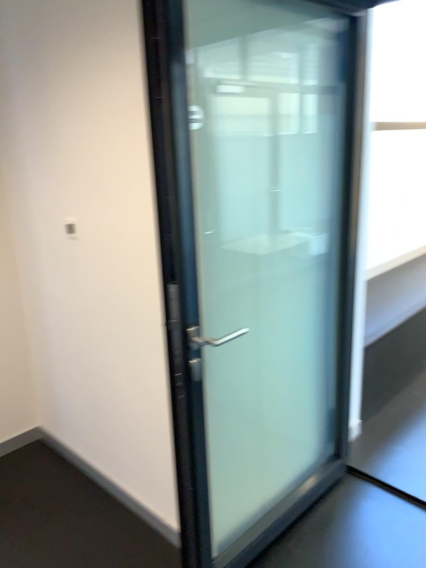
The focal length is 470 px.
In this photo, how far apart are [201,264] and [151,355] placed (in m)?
0.49

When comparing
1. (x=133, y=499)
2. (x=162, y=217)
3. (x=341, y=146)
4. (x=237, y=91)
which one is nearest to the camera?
(x=162, y=217)

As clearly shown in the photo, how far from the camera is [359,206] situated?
197 centimetres

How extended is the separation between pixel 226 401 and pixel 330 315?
70cm

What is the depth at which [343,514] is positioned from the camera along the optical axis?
2031 mm

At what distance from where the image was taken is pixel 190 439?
144 cm

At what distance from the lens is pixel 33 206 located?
220 cm

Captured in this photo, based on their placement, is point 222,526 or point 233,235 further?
point 222,526

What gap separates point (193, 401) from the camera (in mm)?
1406

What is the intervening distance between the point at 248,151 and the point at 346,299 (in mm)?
861

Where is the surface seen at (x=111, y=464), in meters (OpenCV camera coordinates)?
(-0.47, 0.87, 2.22)

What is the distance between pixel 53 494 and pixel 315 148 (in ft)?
6.52

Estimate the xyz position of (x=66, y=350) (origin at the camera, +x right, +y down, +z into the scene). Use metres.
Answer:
(-0.71, 0.35, 2.30)

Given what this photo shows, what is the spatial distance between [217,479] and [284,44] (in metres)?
1.56

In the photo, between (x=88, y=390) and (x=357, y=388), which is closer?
(x=88, y=390)

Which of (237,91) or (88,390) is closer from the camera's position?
(237,91)

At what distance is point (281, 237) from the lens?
1797 mm

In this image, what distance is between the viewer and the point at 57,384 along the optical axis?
8.11 feet

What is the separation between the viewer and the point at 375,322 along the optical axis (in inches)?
108

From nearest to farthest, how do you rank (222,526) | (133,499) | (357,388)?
(222,526) < (133,499) < (357,388)

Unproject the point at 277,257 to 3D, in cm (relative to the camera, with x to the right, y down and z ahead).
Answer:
(25, -8, 180)

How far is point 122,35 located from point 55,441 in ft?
6.97

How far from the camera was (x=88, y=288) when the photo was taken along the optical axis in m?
2.00
